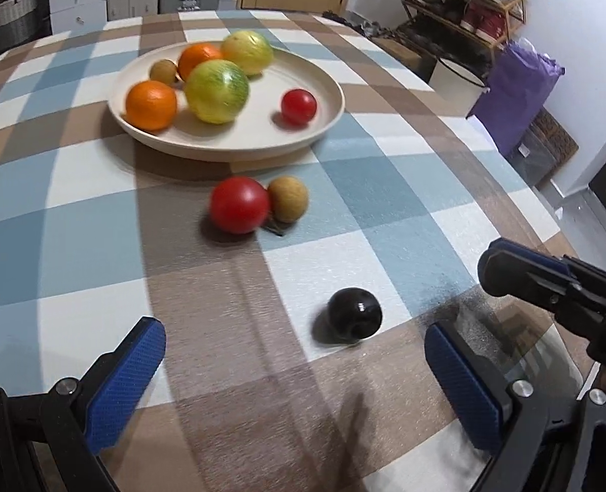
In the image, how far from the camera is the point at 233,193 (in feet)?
0.509

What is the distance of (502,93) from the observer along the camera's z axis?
1.023 metres

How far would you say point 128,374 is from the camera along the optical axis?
7.9cm

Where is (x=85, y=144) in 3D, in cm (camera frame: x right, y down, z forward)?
(-16.6, -7.6, 18.7)

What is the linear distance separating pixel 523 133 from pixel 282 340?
149.4cm

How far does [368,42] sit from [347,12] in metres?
2.279

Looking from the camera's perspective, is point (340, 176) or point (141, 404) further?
point (340, 176)

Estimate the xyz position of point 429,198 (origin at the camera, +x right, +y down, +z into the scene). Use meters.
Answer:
(0.101, -0.037, 0.233)

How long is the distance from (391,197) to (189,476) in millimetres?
215

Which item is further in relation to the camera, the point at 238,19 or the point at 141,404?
the point at 238,19

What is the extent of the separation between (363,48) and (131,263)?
18.47 inches

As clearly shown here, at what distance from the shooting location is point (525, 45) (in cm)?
87.5

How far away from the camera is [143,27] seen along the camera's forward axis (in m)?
0.341

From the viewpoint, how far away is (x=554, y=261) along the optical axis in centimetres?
13.3

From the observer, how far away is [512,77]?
0.944 meters

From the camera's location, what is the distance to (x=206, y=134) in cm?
21.3

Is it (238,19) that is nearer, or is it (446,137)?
(446,137)
